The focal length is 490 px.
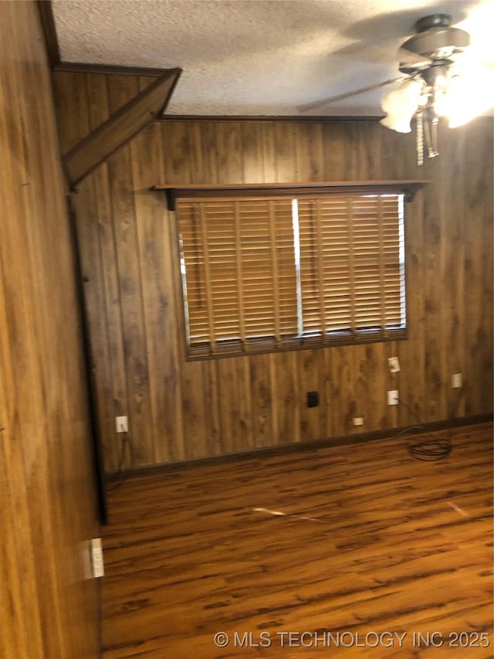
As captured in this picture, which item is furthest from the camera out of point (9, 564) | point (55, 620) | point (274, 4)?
point (274, 4)

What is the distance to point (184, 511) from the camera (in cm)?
297

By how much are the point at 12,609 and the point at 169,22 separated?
221 centimetres

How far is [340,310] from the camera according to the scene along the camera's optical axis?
3818 mm

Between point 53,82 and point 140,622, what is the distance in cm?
253

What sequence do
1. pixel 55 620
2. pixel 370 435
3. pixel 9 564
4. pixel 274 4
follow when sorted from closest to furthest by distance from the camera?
pixel 9 564 → pixel 55 620 → pixel 274 4 → pixel 370 435

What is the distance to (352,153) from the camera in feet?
12.2

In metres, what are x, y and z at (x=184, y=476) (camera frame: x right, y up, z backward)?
(-0.44, -1.03, -3.45)

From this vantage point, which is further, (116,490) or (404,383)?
(404,383)

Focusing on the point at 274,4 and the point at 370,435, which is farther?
the point at 370,435

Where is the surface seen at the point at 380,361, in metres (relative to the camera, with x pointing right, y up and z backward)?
(1.06, -0.25, -3.93)

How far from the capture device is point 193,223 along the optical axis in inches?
135

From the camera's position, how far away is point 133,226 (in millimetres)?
3305

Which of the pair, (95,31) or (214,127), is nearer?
(95,31)

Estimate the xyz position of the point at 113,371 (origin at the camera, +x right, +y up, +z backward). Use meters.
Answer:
(-0.92, -0.29, -3.37)

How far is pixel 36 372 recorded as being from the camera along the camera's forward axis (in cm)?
83

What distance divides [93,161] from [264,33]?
1.05 meters

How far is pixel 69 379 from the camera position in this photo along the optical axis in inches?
61.4

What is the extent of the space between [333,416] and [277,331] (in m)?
0.83

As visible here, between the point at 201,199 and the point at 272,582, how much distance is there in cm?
240

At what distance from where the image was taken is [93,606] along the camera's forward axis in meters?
1.80

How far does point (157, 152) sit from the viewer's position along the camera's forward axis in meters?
3.31

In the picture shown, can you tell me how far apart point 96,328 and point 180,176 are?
1.19 m
